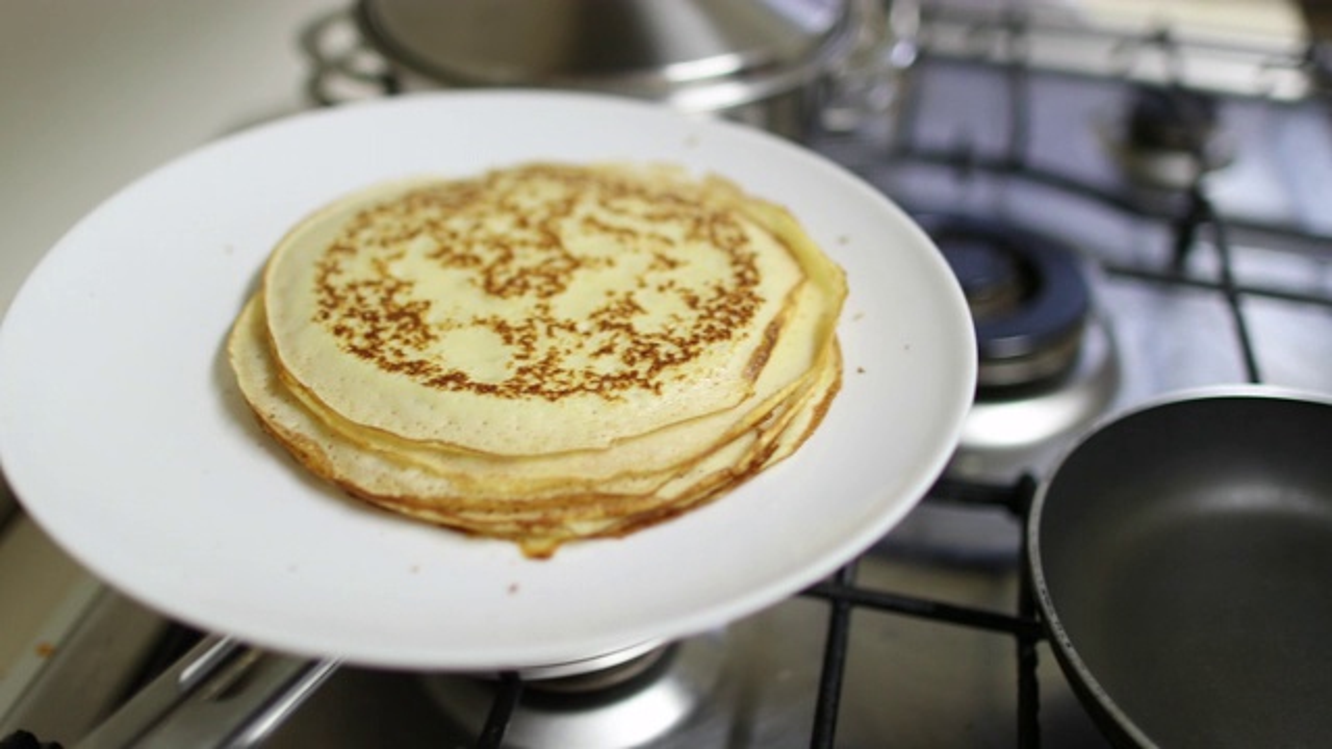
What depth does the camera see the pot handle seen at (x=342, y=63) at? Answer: The pot handle seen at (x=342, y=63) sits about 67.3 centimeters away.
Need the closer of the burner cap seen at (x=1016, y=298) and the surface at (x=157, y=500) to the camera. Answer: It's the surface at (x=157, y=500).
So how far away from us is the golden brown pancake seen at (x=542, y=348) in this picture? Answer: Roughly 48.9 centimeters from the viewpoint.
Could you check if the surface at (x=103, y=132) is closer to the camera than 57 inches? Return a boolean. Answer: true
